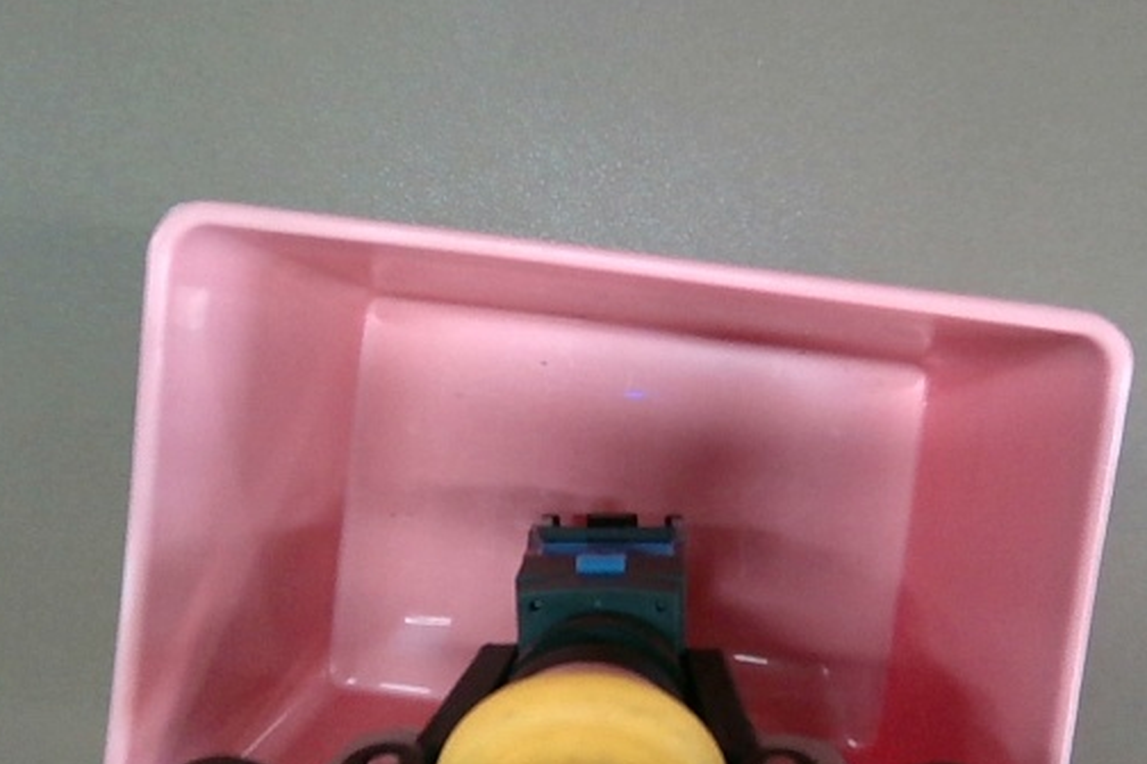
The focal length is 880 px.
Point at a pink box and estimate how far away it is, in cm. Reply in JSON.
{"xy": [884, 462], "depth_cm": 19.7}
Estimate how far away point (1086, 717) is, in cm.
20.3
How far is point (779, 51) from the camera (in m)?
0.20
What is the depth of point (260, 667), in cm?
16.7
